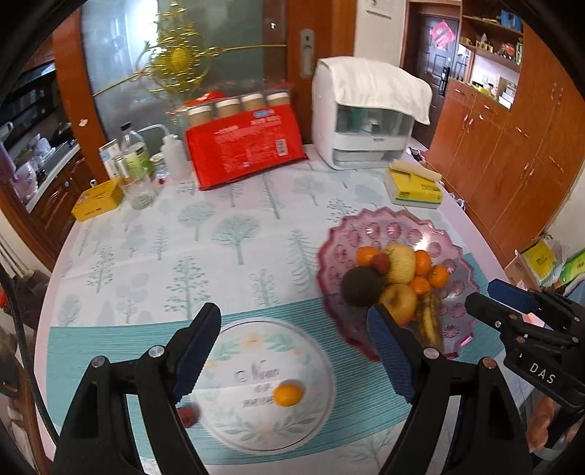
the white appliance seen at (366, 121) distance from lens ... 459 mm
the white appliance seen at (366, 121) / the white floral plate seen at (263, 384) distance ... 570 mm
the red package seen at (245, 146) → the red lychee seen at (187, 417) length ... 530 mm
